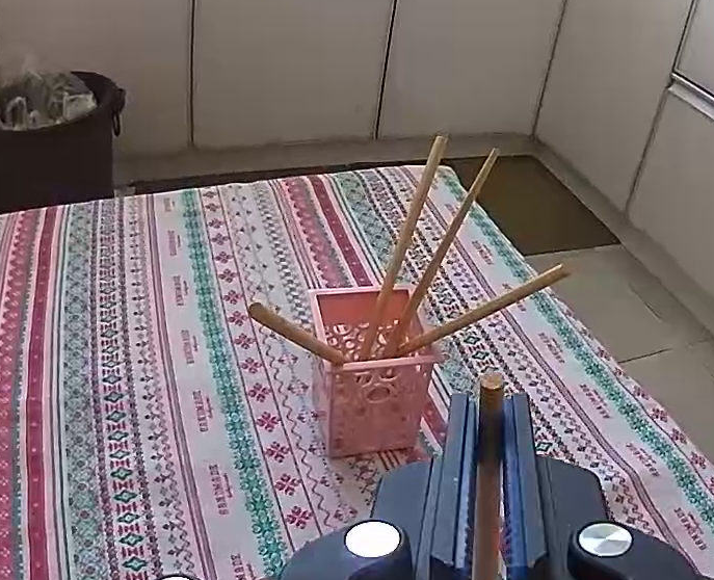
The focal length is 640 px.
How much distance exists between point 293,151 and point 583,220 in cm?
65.1

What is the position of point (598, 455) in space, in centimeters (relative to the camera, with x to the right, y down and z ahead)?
(18.2, 13.1, 46.0)

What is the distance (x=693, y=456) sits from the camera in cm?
45.3

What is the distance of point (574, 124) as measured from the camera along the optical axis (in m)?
1.32

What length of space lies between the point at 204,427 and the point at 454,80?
1087mm

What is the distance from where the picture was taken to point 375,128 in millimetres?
1363

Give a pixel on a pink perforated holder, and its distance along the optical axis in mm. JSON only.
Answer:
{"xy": [375, 381], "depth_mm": 409}

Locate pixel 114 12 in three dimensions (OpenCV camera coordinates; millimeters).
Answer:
(-466, -487, 1040)

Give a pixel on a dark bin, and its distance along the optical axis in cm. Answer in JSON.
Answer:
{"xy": [48, 140], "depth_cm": 89.1}

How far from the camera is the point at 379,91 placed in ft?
4.29

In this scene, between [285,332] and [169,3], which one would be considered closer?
[285,332]

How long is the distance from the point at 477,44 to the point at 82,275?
1.02m

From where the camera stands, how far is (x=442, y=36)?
1.26 metres

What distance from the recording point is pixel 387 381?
0.41 metres

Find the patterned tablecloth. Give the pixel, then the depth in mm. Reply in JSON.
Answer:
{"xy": [100, 411], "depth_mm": 463}

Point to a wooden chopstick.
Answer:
[486,535]

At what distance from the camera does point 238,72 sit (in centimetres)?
118.9

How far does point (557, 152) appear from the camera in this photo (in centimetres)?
141.5

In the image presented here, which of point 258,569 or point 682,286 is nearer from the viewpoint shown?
point 258,569

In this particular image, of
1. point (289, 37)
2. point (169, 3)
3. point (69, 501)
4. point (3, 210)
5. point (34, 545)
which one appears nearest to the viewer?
point (34, 545)

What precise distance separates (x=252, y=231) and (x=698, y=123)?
2.595ft
